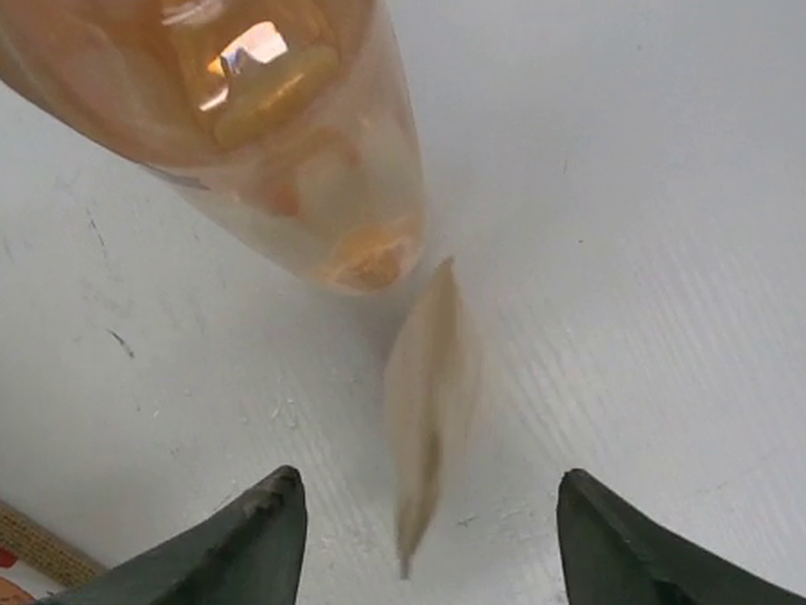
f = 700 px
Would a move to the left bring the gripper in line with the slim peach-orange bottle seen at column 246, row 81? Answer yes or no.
Yes.

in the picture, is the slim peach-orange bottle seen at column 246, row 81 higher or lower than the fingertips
Higher.

